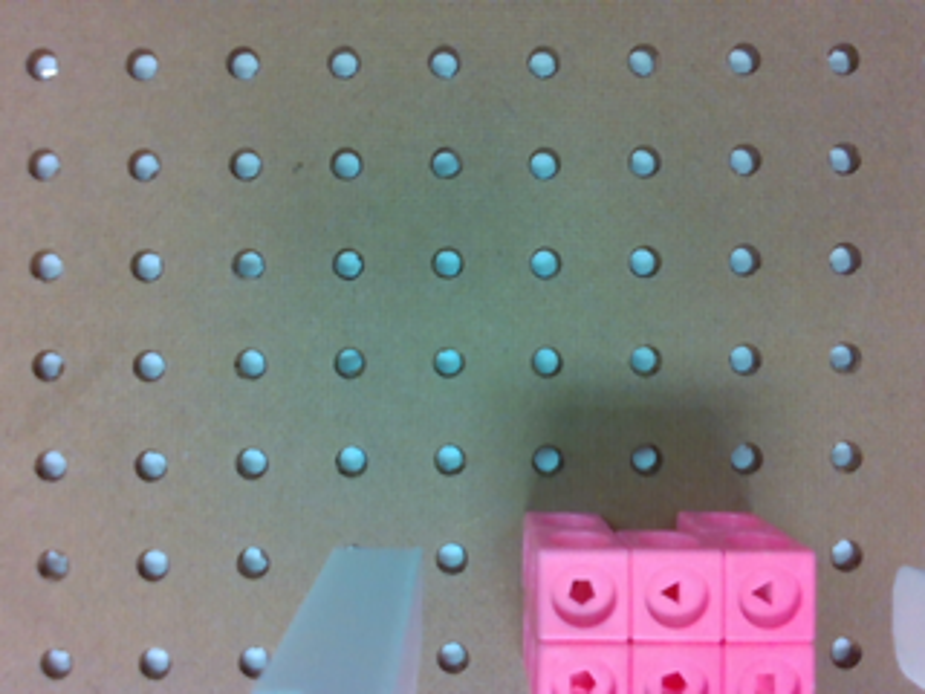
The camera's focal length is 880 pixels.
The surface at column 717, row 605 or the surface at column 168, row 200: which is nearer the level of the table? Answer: surface at column 168, row 200
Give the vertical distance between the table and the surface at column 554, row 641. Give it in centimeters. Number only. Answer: 4.1
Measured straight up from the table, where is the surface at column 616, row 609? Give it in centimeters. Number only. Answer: 4.1
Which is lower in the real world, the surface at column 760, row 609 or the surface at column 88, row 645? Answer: surface at column 88, row 645
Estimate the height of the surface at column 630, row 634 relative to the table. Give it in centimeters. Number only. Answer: 4.1
